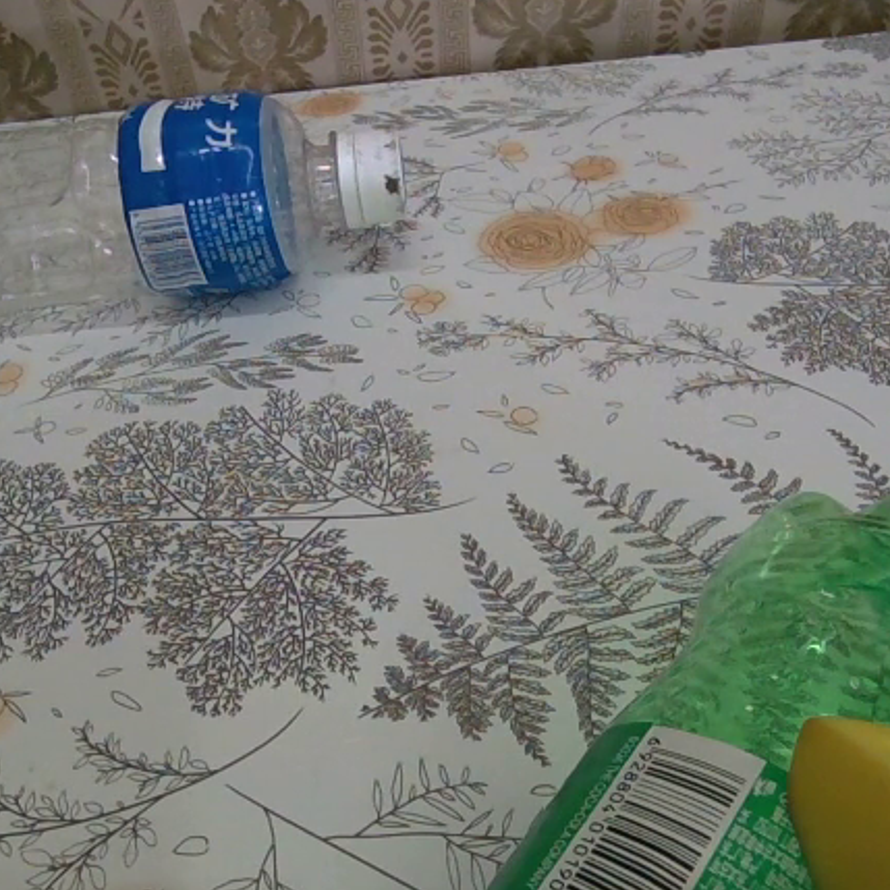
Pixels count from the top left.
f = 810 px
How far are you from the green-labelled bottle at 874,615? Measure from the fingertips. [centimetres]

7.9

